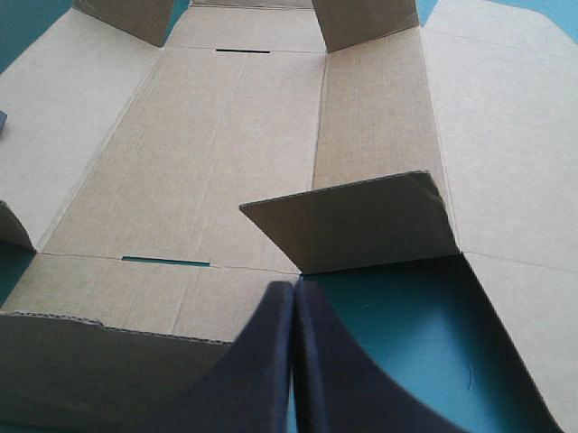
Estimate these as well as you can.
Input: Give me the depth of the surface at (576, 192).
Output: 0.305 metres
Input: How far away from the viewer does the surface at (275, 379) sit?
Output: 0.074 metres
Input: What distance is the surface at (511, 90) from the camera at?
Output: 0.393 metres
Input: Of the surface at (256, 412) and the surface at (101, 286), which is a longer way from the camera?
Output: the surface at (101, 286)
